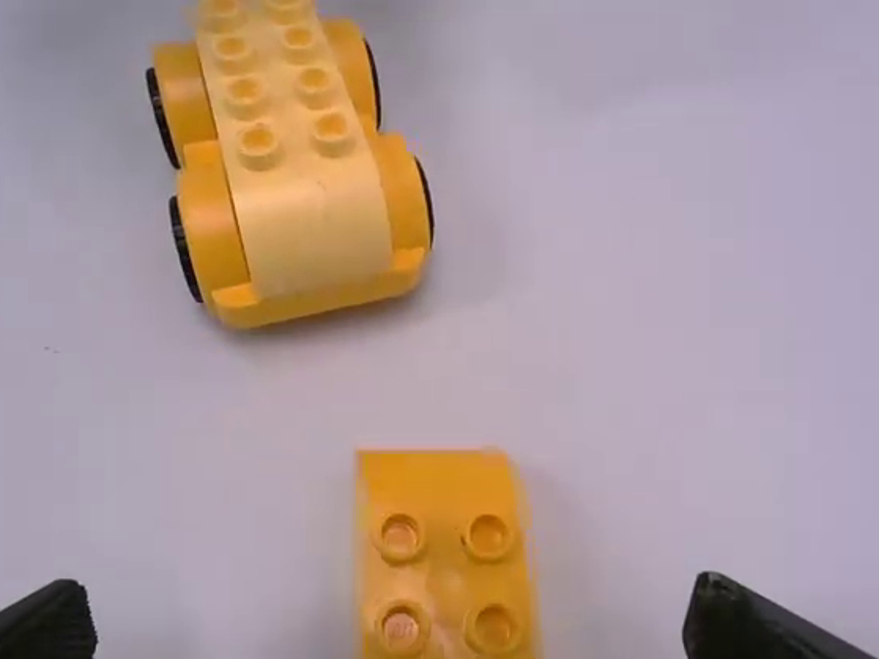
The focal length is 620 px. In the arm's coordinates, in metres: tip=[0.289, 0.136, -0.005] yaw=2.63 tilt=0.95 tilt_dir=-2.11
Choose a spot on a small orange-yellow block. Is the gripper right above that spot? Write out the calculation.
Small orange-yellow block: pixel (445, 632)
Where the gripper would land: (385, 620)
Gap right in the picture: about 0.010 m
Gap up in the picture: about -0.002 m
Picture right, in the arm's axes = (cos(yaw), sin(yaw)) = (cos(2.63), sin(2.63)) = (-0.872, 0.490)
Picture up, in the arm's axes = (-sin(yaw), cos(yaw)) = (-0.490, -0.872)
Move = gap right * picture right + gap up * picture up = 0.010 * (-0.872, 0.490) + (-0.002) * (-0.490, -0.872) = (-0.008, 0.007) m
Target = tip + move = (0.289, 0.136) + (-0.008, 0.007) = (0.281, 0.143) m
Length of the move = sqrt((-0.008)^2 + 0.007^2) = 0.011 m
Lined up (within 0.02 m)? 0.011 < 0.02, so yes
